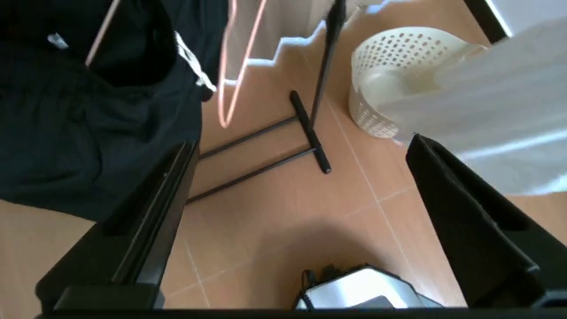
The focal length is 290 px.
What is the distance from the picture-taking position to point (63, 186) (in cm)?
33.0

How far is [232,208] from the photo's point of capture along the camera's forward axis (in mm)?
1272

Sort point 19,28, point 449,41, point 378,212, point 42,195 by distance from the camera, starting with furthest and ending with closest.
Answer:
point 378,212, point 449,41, point 42,195, point 19,28

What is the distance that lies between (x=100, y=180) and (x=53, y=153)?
6.7 centimetres

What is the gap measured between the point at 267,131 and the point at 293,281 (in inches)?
25.78

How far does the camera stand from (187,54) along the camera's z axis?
0.449 m

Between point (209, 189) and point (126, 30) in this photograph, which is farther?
point (209, 189)

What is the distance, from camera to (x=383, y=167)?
1287 millimetres

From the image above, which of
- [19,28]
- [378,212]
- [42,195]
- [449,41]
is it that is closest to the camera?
[19,28]

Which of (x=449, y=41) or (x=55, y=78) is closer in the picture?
(x=55, y=78)

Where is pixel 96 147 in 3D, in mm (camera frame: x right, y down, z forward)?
(-224, -15, 352)

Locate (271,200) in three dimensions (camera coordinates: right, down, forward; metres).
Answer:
(-0.037, 0.178, 1.273)

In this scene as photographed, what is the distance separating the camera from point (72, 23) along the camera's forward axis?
315 millimetres

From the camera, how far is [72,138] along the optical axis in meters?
0.323

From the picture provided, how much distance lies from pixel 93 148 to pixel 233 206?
0.951m

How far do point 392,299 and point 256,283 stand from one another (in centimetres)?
53.9

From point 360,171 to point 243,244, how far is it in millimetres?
601

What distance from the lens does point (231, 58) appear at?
4.103ft

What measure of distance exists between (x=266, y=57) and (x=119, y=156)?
1.099 metres

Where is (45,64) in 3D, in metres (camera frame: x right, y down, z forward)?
(-0.222, -0.091, 0.274)

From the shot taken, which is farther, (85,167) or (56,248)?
(56,248)

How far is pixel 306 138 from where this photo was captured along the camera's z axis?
51.82 inches

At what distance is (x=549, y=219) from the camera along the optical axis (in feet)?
3.987
